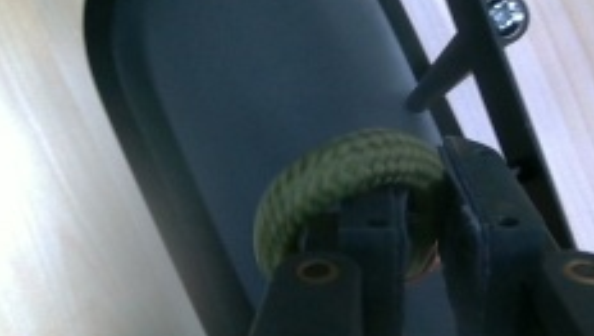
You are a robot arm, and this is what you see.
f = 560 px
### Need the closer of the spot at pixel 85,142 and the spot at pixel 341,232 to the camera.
The spot at pixel 341,232 is closer to the camera.

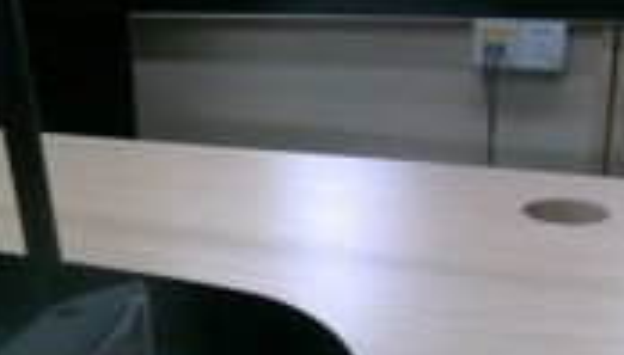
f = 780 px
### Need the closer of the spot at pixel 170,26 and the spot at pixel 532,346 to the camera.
The spot at pixel 532,346 is closer to the camera.

